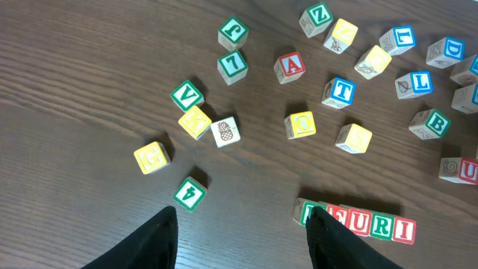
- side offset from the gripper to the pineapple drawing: left: 0.022 m
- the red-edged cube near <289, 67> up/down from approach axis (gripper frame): up: 0.012 m
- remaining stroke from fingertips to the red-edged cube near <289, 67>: 0.252 m
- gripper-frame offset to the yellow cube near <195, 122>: left: 0.055 m / down: 0.045 m / forward: 0.203 m
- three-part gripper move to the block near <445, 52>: right: 0.291 m / up: 0.027 m / forward: 0.288 m
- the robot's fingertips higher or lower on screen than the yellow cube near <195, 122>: lower
